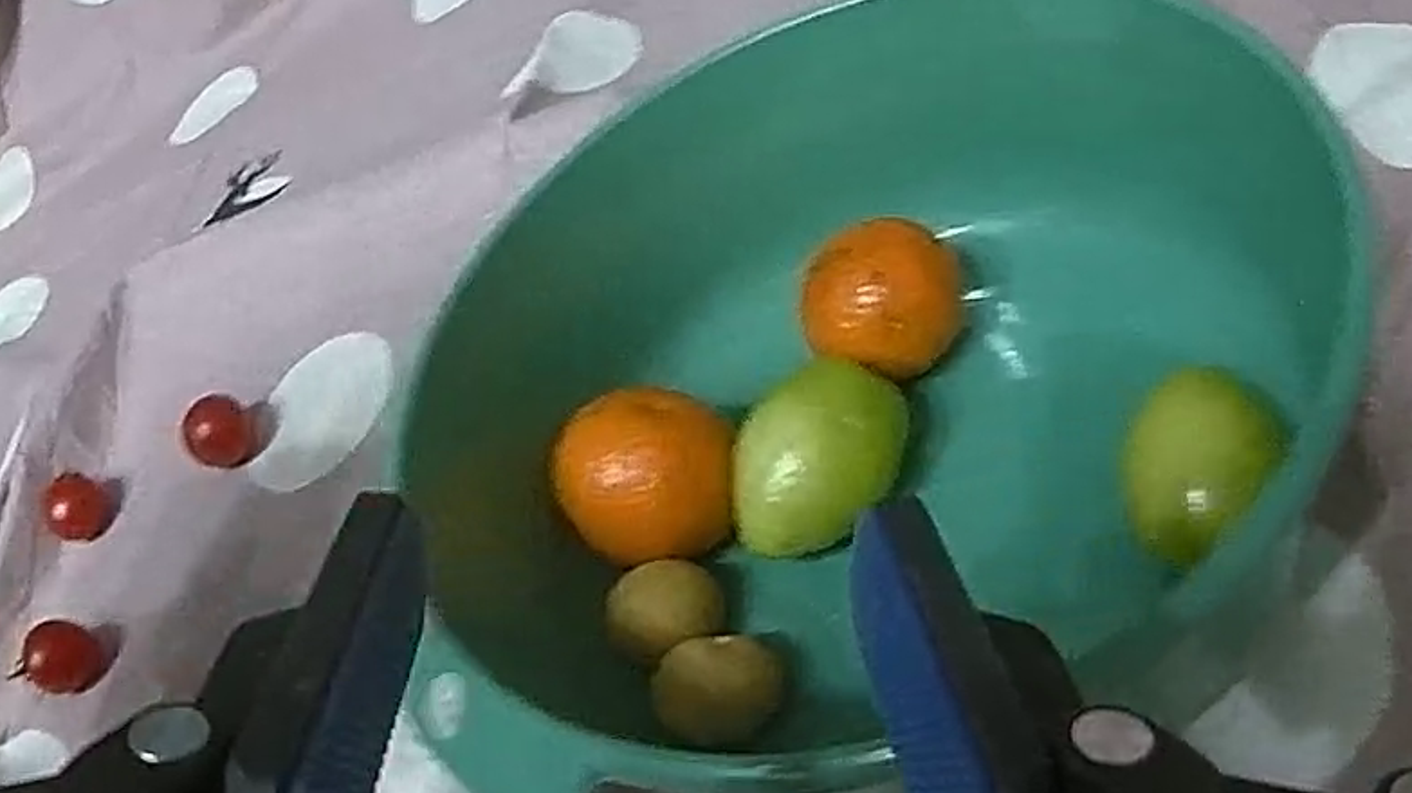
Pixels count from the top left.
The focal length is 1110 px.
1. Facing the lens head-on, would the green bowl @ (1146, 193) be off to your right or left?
Left.
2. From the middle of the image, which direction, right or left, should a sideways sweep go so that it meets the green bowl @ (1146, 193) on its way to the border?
Right.
